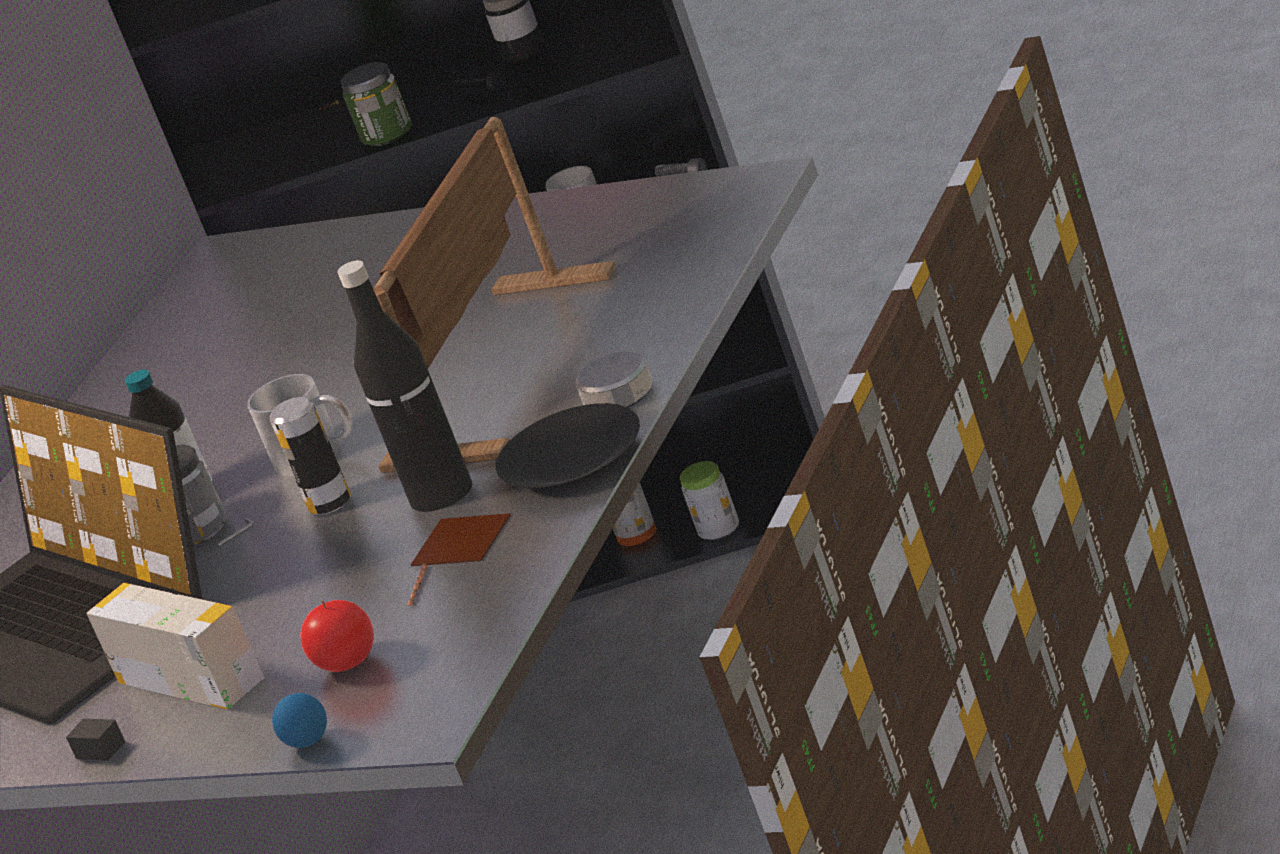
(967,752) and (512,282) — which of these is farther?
(512,282)

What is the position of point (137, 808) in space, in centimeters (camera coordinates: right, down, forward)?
(-65.4, 49.6, 485.2)

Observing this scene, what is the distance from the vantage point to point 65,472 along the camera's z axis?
431.1cm

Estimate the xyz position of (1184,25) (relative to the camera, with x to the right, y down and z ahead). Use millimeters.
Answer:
(1000, -738, 6855)

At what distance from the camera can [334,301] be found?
4.794 metres

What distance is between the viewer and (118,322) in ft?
16.120

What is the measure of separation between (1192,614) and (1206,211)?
1.496 metres

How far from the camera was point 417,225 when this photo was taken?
431.5 centimetres

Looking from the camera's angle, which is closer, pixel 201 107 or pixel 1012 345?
pixel 1012 345

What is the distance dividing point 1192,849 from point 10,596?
152.8cm

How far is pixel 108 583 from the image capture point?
4.295 m

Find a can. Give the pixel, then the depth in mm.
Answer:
(310, 456), 4255 mm

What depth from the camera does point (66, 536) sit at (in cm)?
435.4

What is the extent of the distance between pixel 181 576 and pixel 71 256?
77.9 centimetres

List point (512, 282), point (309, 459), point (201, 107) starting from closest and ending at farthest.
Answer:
point (309, 459), point (512, 282), point (201, 107)

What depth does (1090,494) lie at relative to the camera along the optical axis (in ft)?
14.890

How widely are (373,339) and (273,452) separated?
0.327m

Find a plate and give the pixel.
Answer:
(567,445)

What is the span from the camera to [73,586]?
4.314 meters
